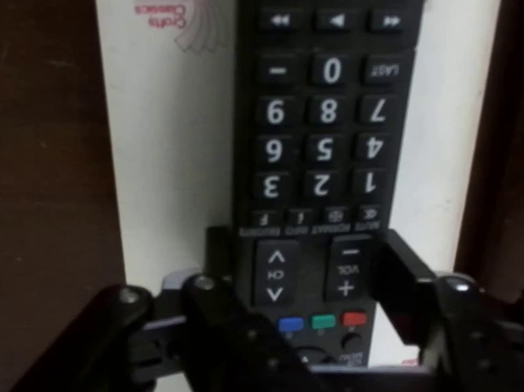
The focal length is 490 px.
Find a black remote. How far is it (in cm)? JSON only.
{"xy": [328, 8], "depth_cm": 12.2}
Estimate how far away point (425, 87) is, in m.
0.16
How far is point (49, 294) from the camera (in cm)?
17.4
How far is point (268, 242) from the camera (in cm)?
14.3
